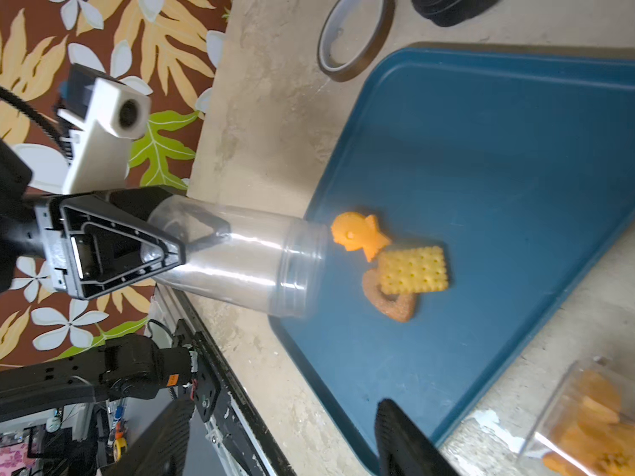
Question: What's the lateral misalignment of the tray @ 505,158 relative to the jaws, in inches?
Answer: 6.2 inches right, approximately.

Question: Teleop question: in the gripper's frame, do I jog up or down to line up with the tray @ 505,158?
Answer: Shift up.

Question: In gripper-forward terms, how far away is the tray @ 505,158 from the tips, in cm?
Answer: Close to 14.6 centimetres.

